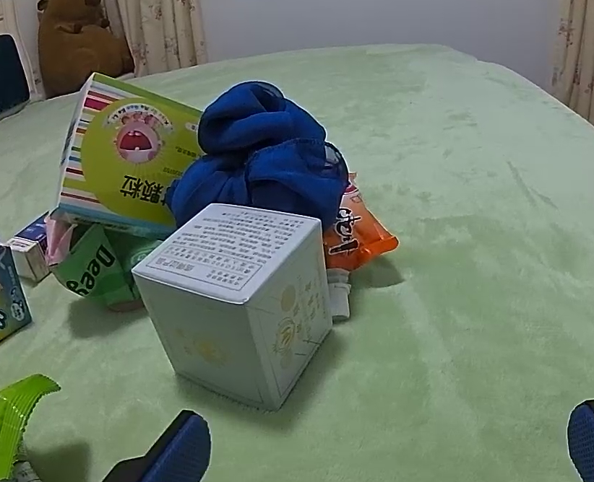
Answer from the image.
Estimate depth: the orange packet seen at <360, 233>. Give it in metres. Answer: about 0.258 m
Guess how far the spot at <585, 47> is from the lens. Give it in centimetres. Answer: about 173.0 cm
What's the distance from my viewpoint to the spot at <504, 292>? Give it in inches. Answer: about 9.0 in
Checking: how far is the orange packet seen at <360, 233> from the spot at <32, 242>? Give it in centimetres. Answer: about 27.9 cm
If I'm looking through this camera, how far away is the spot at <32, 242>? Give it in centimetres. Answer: about 33.7 cm
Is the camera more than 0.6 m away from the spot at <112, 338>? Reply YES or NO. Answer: NO
